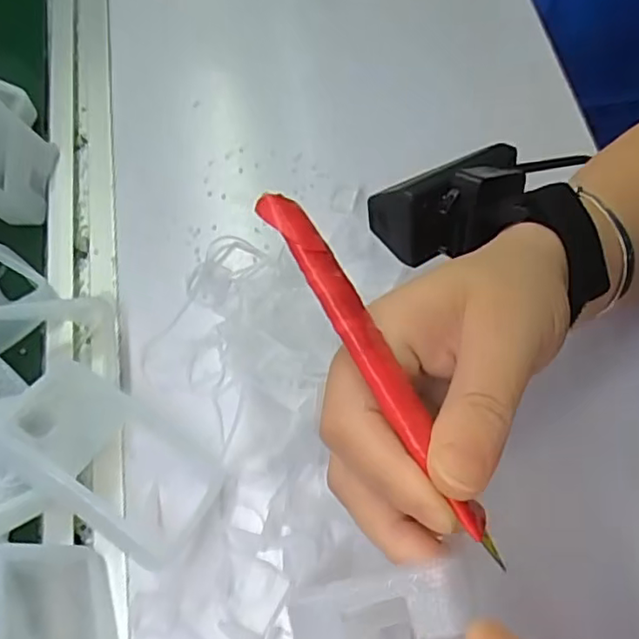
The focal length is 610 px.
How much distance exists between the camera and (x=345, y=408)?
16.2cm

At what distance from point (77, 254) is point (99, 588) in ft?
0.652

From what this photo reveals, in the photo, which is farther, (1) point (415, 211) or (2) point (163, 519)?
(2) point (163, 519)

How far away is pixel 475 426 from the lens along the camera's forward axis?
15.5 cm

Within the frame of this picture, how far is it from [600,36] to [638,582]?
0.816 metres

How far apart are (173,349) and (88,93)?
8.63 inches

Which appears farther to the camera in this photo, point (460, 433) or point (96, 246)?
point (96, 246)

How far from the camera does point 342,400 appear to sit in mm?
163

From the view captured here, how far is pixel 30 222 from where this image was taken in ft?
1.281

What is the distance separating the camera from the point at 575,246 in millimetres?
219

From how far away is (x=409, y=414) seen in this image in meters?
0.160

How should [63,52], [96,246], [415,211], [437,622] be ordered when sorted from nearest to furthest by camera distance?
1. [437,622]
2. [415,211]
3. [96,246]
4. [63,52]

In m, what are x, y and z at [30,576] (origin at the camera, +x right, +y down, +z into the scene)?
(-0.117, 0.107, 0.255)

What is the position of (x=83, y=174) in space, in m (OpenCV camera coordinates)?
(-0.149, -0.090, 0.417)

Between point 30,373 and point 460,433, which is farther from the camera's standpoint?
point 30,373

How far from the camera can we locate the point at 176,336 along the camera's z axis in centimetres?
33.8

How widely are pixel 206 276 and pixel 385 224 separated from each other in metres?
0.127

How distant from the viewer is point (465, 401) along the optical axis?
16.0 cm

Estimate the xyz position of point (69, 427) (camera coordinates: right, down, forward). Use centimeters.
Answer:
(-12.0, 5.4, 30.6)

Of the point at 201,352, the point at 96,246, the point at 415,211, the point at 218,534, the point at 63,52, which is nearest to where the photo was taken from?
the point at 415,211

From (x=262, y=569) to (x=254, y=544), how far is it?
0.012m

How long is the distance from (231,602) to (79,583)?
67mm

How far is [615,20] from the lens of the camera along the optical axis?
2.702 ft
